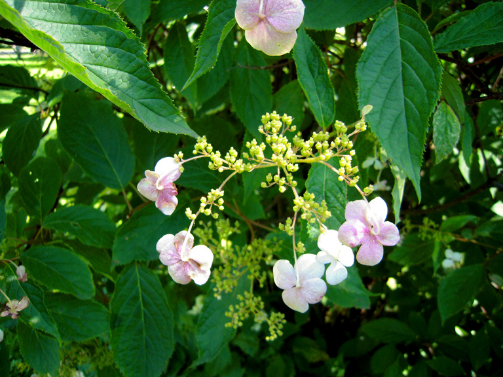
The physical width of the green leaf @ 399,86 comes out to 1.5 inches.
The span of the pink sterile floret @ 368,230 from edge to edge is 1.1 inches.
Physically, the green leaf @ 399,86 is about 3.6 inches in length.
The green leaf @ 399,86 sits 8.1 inches from the camera.
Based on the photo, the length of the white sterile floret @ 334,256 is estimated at 0.9 inches.
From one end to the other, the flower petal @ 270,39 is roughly 0.8 inches.
